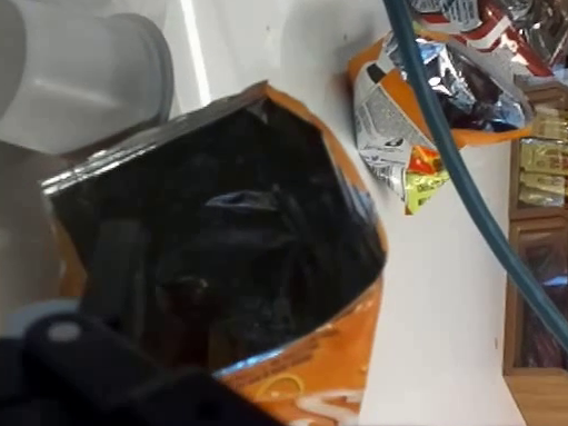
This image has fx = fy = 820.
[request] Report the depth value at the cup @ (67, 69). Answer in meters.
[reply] 0.201 meters
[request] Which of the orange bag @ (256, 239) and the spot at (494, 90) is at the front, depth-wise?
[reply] The orange bag @ (256, 239)
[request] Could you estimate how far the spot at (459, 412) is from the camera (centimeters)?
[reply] 60.0 centimeters
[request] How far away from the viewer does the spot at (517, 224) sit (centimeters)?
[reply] 80.8 centimeters
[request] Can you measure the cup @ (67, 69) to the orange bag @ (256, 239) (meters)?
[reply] 0.064 meters
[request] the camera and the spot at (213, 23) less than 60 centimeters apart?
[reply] Yep
